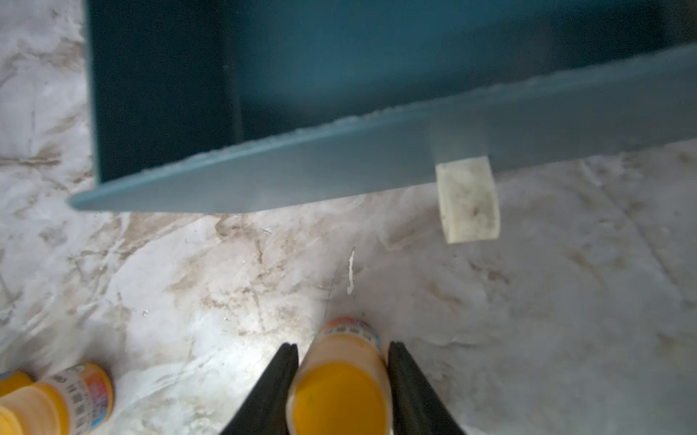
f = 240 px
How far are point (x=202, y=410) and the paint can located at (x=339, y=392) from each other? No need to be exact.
10 centimeters
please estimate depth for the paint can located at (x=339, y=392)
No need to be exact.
7 centimeters
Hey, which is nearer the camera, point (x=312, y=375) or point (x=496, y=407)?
point (x=312, y=375)
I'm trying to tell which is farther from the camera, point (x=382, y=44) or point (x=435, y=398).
point (x=382, y=44)
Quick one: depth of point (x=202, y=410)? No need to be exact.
12 centimeters
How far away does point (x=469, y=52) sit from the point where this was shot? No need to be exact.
11 centimeters
